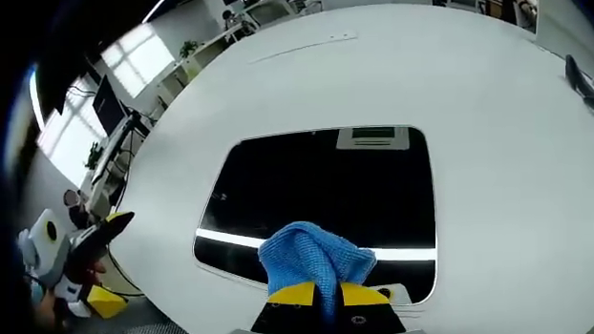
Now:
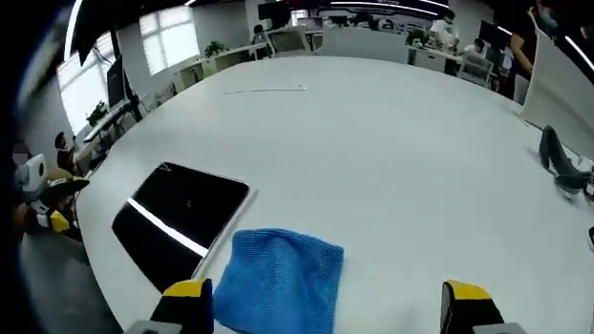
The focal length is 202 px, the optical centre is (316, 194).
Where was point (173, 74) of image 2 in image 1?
[156, 88]
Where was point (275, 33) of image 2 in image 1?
[254, 8]
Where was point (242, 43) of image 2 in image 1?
[214, 34]
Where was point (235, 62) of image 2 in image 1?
[217, 52]
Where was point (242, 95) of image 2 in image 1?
[285, 57]
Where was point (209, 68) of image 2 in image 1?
[191, 67]
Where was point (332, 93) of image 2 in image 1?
[389, 38]
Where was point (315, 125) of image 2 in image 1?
[411, 66]
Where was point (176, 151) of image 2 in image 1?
[251, 126]
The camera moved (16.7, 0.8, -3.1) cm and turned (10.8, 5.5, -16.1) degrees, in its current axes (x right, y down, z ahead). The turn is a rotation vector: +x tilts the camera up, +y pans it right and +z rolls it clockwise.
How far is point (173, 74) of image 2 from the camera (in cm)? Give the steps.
Match in image 1: (156, 88)
Lens distortion: too large to triangulate
Depth by eye: about 331.1 cm
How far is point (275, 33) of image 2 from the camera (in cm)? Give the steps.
Match in image 1: (254, 8)
Lens distortion: too large to triangulate
Depth by eye: about 156.5 cm
